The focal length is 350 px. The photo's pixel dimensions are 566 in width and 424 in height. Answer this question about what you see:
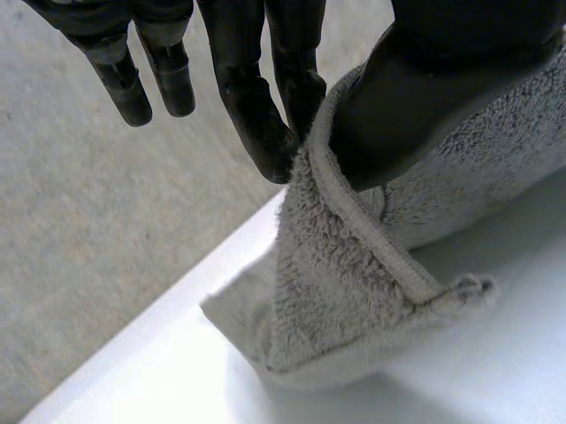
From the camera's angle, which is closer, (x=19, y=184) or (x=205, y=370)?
(x=205, y=370)

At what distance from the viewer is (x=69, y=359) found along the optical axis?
57.5cm

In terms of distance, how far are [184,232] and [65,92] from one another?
0.303 meters

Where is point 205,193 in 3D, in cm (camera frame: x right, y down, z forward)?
(-15.1, -4.2, 67.0)

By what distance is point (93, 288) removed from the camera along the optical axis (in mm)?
588

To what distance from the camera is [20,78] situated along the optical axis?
21.12 inches

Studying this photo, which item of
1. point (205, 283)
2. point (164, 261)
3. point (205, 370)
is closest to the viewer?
point (205, 370)

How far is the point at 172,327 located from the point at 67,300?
23.0 cm

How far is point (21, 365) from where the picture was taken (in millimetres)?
546

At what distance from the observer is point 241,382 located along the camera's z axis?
28.5 cm

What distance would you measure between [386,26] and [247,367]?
0.877 m

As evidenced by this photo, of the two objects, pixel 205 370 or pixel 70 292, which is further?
pixel 70 292

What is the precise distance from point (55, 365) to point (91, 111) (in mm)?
426

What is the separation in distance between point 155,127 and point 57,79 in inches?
6.40

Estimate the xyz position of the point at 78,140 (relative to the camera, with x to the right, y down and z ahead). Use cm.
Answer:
(-34.2, -12.5, 57.3)

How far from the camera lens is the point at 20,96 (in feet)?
1.762

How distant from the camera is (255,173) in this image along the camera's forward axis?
0.715m

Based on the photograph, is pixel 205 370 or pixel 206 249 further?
pixel 206 249

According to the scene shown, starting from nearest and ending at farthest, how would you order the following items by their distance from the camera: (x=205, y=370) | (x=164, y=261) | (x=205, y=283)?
(x=205, y=370) < (x=205, y=283) < (x=164, y=261)

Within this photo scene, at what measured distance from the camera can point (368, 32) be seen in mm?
838

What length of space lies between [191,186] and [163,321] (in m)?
0.256

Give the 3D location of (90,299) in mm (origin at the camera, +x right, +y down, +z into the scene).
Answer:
(-329, 145, 587)

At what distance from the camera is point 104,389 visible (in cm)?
43.4
